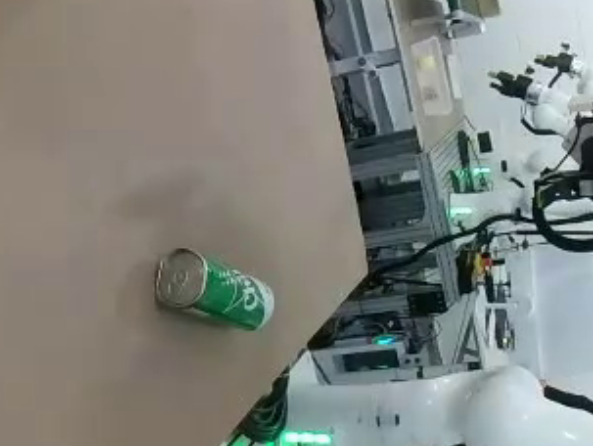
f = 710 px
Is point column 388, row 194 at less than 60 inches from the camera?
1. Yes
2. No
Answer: 2.
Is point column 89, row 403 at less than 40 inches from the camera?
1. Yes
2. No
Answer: 1.
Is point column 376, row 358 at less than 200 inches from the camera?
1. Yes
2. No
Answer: 1.
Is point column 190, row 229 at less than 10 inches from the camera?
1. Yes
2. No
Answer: 2.
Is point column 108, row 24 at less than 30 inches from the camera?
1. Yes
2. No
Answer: 1.
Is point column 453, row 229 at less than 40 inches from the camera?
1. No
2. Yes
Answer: 1.
